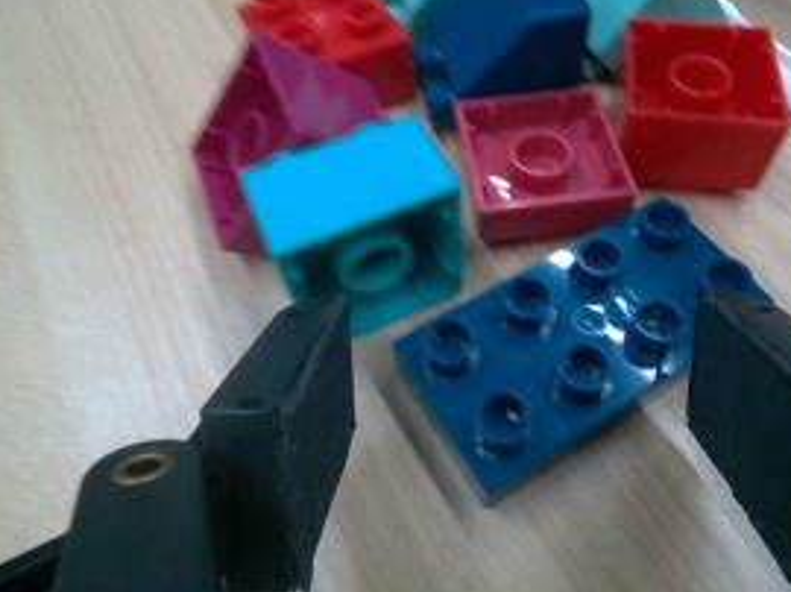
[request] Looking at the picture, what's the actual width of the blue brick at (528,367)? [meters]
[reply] Something like 0.030 meters.
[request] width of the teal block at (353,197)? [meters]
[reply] I'd estimate 0.031 meters.
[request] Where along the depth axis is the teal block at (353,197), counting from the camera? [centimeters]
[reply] 10.2 centimeters.
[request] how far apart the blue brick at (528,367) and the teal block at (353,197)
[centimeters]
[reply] Close to 4.1 centimeters.
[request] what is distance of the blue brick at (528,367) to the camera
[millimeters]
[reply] It's 109 millimeters away.
